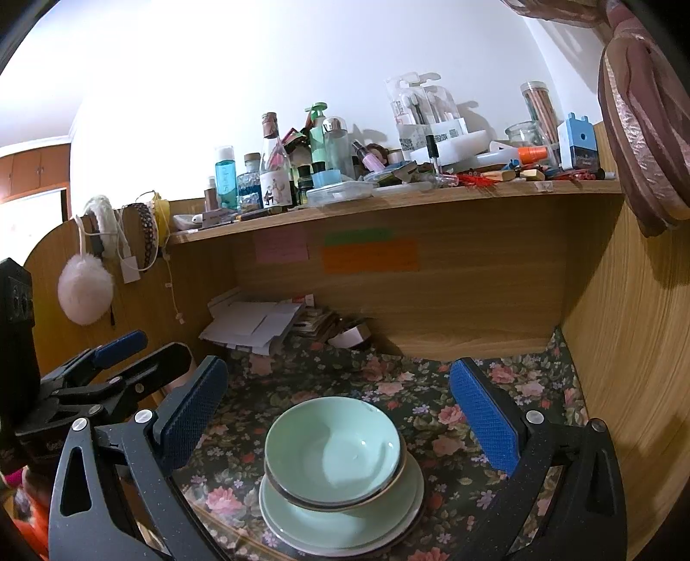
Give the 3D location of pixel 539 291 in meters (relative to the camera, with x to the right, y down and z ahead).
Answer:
(0.392, 0.010, 0.412)

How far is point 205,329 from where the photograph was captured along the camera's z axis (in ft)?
1.794

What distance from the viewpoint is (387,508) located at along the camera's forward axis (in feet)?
0.681

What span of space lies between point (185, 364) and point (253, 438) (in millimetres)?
325

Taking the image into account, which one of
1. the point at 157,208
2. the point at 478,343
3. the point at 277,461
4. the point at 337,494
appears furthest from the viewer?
the point at 478,343

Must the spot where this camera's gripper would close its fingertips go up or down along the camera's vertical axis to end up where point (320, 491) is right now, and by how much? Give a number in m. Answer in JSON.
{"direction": "down", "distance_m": 0.177}

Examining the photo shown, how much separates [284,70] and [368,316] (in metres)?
0.625

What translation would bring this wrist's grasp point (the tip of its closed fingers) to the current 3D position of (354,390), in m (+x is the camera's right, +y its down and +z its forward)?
(0.031, 0.159, 0.345)

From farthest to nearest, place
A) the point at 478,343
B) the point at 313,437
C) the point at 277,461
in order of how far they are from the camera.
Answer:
the point at 478,343 → the point at 313,437 → the point at 277,461

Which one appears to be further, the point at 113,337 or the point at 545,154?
the point at 113,337

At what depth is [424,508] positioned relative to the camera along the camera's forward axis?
212mm

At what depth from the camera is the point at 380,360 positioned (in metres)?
0.509

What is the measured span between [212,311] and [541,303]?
72.2cm

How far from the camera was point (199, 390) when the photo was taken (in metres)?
0.079

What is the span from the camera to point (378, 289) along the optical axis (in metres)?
0.545

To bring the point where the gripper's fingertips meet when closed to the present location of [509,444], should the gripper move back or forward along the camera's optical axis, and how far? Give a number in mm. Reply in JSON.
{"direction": "back", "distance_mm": 73}

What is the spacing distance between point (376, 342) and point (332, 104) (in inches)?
20.94

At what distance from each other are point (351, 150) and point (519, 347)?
0.503m

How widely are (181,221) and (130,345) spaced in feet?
1.140

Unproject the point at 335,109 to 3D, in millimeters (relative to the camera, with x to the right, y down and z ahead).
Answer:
(-4, -371, 473)

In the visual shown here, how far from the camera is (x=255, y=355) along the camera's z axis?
51.1cm

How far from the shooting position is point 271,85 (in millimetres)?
503

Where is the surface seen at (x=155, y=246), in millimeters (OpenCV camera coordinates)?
(-342, -75, 411)

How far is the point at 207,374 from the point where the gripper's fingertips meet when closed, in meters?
0.065

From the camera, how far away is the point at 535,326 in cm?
43.0

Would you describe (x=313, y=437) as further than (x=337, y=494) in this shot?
Yes
